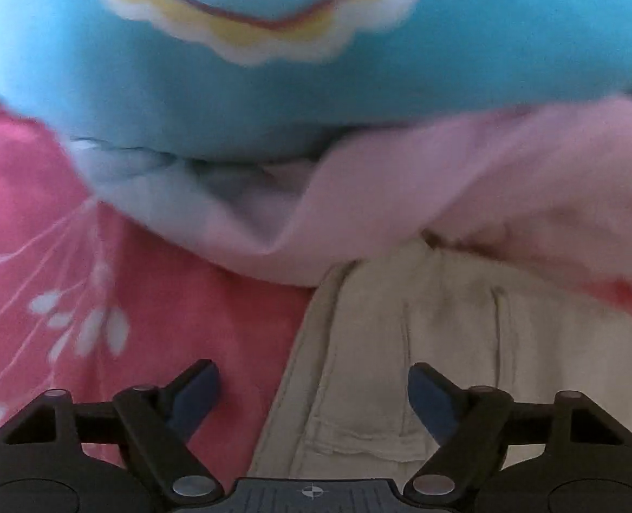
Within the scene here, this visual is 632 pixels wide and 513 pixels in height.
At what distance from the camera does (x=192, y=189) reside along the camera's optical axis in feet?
0.533

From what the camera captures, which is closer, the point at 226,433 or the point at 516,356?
the point at 226,433

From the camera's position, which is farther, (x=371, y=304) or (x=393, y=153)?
(x=371, y=304)

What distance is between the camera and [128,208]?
172mm

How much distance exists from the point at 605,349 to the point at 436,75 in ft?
0.736

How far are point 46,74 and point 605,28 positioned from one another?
0.183m

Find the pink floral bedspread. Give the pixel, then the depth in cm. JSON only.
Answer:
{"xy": [15, 269], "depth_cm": 14.7}

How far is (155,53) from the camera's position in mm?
107

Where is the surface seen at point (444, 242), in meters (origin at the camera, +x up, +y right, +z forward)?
(0.008, 0.072, 0.218)

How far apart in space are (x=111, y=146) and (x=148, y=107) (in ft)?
0.174

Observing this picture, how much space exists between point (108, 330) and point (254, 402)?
64 mm

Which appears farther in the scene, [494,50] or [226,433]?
[226,433]

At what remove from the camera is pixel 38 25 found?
10.3cm

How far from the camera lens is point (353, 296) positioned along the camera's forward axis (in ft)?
0.599

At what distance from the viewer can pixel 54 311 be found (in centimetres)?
14.0

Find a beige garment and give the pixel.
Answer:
(475, 377)

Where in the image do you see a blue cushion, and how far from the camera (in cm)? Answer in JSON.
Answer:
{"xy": [313, 53], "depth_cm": 9.6}

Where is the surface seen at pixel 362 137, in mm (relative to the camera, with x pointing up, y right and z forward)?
(41, 16, 134)

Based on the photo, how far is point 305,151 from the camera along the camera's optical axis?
149mm

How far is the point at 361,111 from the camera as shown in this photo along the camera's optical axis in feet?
0.378
